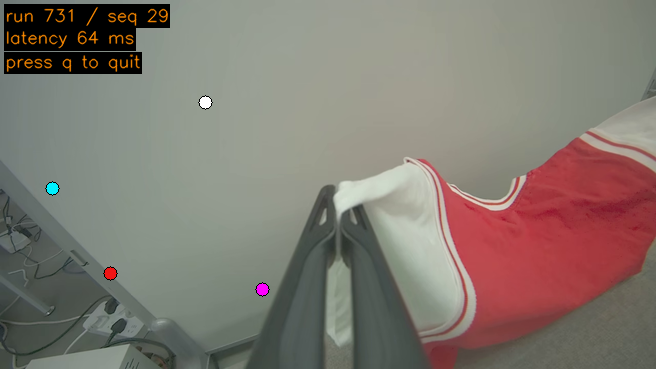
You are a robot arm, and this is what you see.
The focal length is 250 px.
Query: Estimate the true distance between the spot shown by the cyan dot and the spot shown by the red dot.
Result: Roughly 16.6cm in a straight line.
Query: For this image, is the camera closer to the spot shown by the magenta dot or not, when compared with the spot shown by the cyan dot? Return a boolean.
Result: false
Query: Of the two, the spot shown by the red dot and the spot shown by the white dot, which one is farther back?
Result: The spot shown by the red dot sits farther back.
